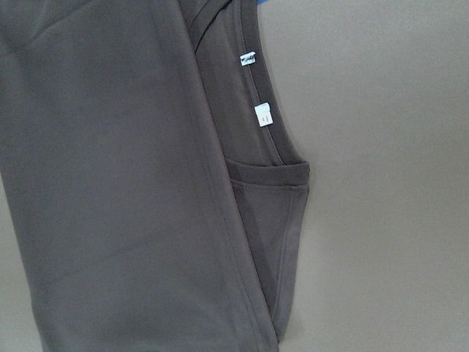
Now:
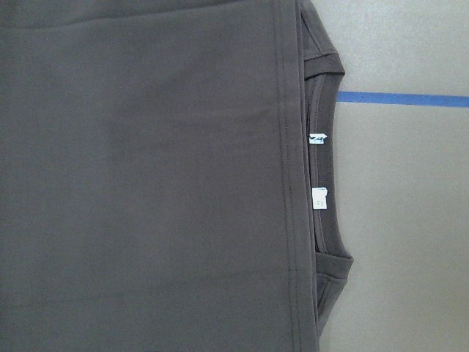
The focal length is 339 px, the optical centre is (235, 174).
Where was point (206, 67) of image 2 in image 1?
[141, 31]
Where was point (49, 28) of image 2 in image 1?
[22, 48]
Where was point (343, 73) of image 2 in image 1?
out of view
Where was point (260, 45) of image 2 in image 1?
out of view
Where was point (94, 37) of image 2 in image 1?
[53, 41]
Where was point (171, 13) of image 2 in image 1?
out of view
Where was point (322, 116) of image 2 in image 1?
[249, 35]
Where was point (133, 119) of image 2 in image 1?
[96, 97]
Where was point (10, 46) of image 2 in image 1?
[0, 73]
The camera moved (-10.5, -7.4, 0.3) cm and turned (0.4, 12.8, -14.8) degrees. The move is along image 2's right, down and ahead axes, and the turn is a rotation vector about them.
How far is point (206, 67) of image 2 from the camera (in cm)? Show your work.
In image 1: (141, 31)
Lens distortion: small
Without the rotation = (141, 31) rotated by (-0.4, -12.8, 14.8) degrees = (98, -8)
Disparity in x = 98 - 206 = -108 px
Pixels from centre = 98 - 235 = -137 px
Depth = (focal length × move right - pixels from centre × move ahead) / disparity = (339 × (-10.5) - (-137) × 0.3) / (-108) = (-3559.5 - (-41.1)) / (-108) = -3518.4 / (-108) = 32.6 cm
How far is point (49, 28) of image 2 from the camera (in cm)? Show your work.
In image 1: (22, 48)
Lens distortion: small
Without the rotation = (22, 48) rotated by (-0.4, -12.8, 14.8) degrees = (-51, -41)
Disparity in x = -51 - 49 = -100 px
Pixels from centre = -51 - 235 = -286 px
Depth = (focal length × move right - pixels from centre × move ahead) / disparity = (339 × (-10.5) - (-286) × 0.3) / (-100) = (-3559.5 - (-85.8)) / (-100) = -3473.7 / (-100) = 34.7 cm
